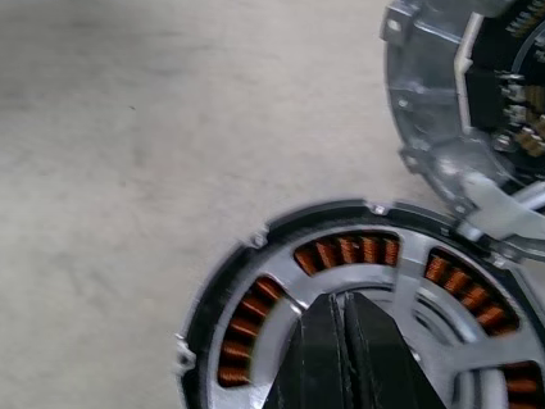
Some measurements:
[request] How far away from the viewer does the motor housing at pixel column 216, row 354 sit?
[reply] About 4.4 inches.
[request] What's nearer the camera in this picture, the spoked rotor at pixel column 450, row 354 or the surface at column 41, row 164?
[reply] The spoked rotor at pixel column 450, row 354.
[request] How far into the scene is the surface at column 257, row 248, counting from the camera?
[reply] About 4.9 inches.
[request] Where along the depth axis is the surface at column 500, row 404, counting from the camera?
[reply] About 4.3 inches.
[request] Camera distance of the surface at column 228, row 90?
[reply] About 7.3 inches.
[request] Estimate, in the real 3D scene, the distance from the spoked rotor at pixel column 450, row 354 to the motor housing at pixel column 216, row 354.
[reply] About 2.1 inches.
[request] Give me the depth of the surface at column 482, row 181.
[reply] About 4.5 inches.
